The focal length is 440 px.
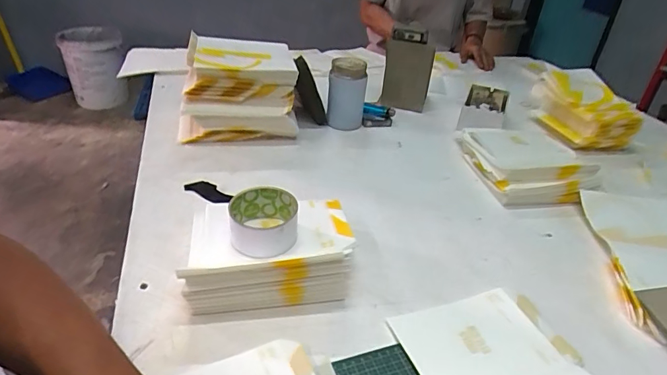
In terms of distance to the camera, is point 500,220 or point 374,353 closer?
point 374,353

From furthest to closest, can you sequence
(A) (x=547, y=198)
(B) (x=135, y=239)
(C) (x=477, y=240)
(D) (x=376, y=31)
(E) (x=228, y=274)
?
1. (D) (x=376, y=31)
2. (A) (x=547, y=198)
3. (C) (x=477, y=240)
4. (B) (x=135, y=239)
5. (E) (x=228, y=274)

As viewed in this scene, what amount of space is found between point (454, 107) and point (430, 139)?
0.662ft

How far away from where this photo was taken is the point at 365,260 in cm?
60.4

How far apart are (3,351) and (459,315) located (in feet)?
1.439

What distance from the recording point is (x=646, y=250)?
0.630 metres

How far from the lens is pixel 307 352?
45.6cm

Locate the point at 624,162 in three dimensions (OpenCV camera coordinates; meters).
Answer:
(0.601, -0.053, 0.909)

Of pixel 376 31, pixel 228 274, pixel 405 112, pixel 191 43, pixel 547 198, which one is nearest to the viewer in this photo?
pixel 228 274

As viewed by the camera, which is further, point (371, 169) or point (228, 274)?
point (371, 169)

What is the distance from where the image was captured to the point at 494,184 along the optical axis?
0.763 metres

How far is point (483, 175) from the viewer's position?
0.790m

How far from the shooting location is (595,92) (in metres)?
1.114

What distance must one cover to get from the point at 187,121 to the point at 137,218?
0.983ft

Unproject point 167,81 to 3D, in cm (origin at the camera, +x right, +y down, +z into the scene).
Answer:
(-44.1, -28.1, 116.6)

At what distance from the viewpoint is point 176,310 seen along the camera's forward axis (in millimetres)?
495

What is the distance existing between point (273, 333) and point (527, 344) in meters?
0.276

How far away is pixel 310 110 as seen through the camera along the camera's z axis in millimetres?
994

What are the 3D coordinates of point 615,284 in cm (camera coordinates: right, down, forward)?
(37.2, 12.8, 58.1)

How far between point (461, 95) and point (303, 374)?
907mm

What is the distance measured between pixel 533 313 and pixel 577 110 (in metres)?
0.614

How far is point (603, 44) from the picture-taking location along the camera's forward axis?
2276 millimetres

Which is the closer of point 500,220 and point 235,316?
point 235,316
